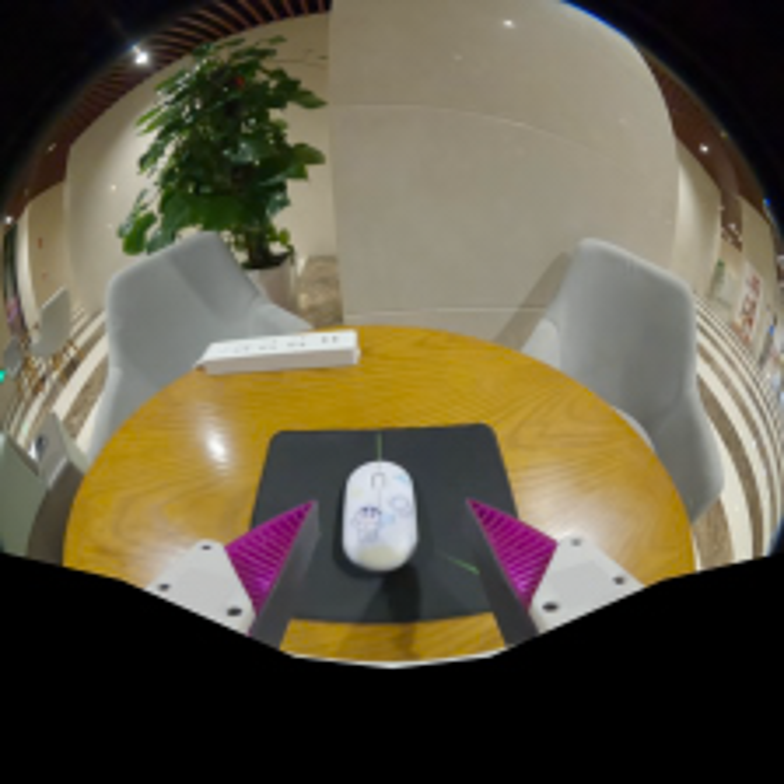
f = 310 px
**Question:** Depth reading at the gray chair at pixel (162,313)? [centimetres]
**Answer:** ~76.2 cm

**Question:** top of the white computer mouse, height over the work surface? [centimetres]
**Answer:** ~3.2 cm

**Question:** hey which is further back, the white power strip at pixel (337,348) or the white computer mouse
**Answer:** the white power strip

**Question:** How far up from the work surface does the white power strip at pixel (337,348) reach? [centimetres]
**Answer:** ~3.2 cm

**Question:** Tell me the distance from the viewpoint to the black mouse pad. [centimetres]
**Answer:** ~29.4 cm

